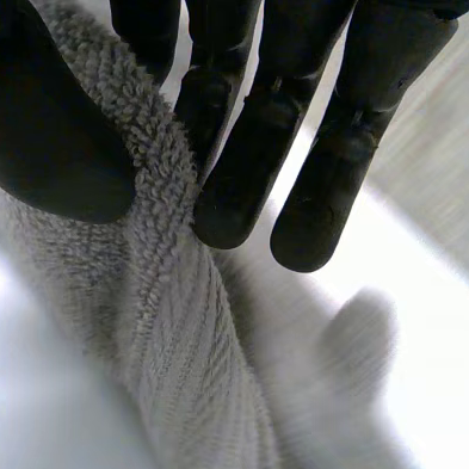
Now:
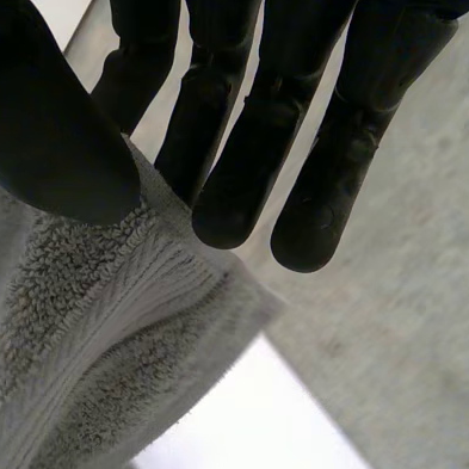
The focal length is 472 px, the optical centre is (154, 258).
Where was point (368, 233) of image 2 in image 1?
out of view
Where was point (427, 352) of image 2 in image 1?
out of view
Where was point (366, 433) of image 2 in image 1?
out of view
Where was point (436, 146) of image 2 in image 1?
out of view
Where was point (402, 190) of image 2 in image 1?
out of view
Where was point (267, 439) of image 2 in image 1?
out of view
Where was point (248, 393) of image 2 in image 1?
[450, 308]
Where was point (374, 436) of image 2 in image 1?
out of view
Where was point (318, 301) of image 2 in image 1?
out of view
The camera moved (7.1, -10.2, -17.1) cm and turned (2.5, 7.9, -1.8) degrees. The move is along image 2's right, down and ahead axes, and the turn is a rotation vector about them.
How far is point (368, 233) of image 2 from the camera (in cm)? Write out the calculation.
Match in image 1: out of view, so can't triangulate
Depth ≈ 63.0 cm
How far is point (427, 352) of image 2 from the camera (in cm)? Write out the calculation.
Match in image 1: out of view, so can't triangulate
Depth ≈ 59.0 cm
